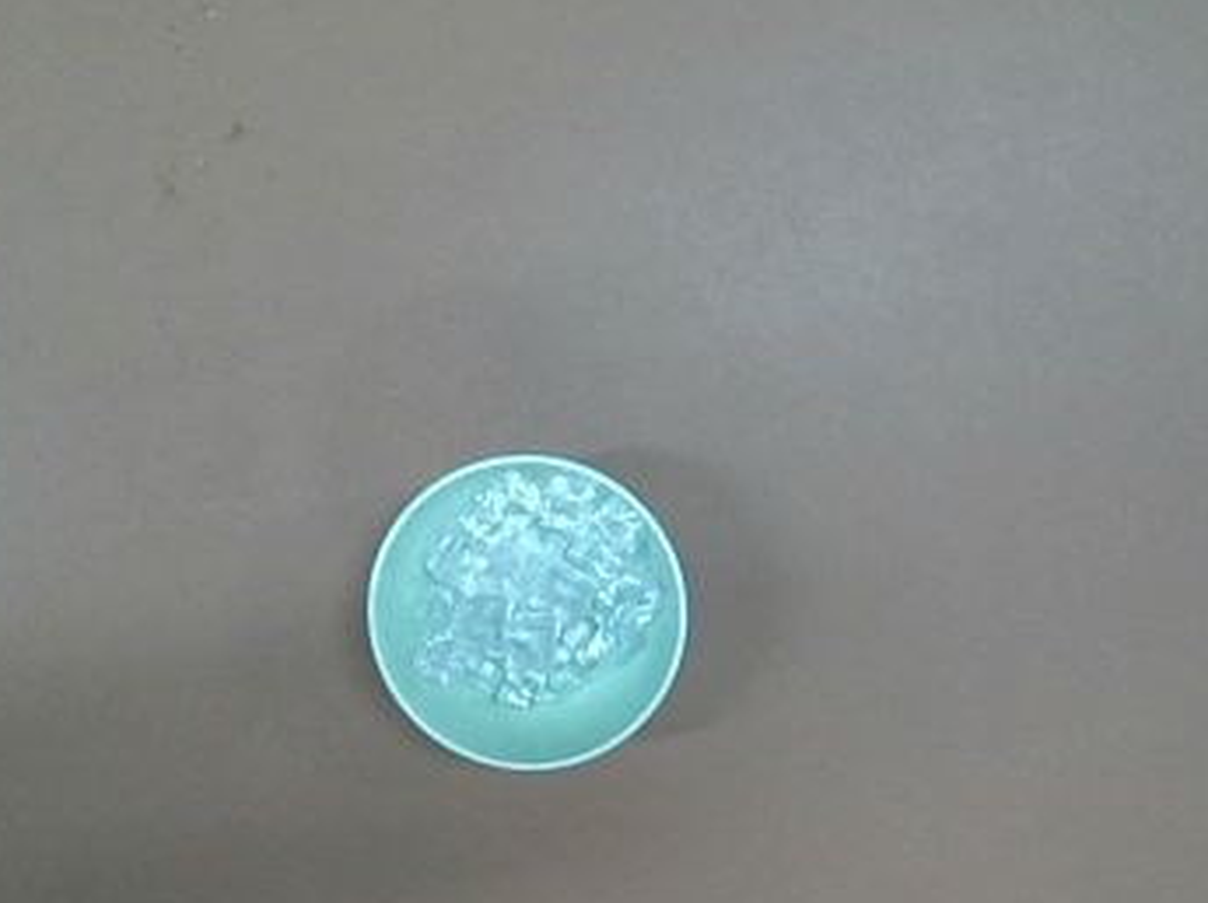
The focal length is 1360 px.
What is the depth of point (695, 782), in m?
0.637
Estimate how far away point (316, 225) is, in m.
0.591
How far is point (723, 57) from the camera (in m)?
0.579
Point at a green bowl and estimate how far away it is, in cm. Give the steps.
Position in the image: (558, 733)
Opposite edges: (369, 612), (684, 612)
Size in pixels = 684 − 369 = 315 px
Actual size ≈ 13.4 cm
Distance = focal length × actual size ÷ size in pixels = 1360 × 13.4 ÷ 315 = 57.9 cm
